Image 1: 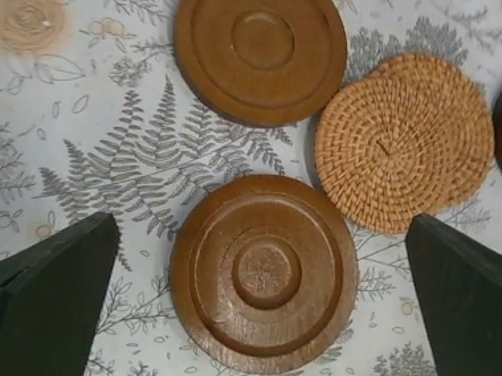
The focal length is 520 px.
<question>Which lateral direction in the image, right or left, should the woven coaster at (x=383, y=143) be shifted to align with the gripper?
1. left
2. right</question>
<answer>1</answer>
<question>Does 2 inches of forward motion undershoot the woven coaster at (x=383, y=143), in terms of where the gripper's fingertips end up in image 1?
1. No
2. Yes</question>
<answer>2</answer>
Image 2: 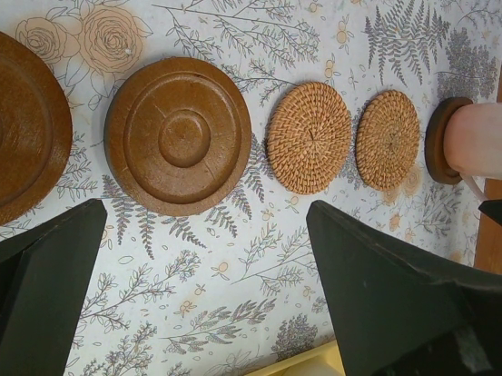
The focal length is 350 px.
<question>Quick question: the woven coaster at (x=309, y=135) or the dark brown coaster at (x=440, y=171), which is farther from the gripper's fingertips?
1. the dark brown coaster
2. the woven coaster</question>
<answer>1</answer>
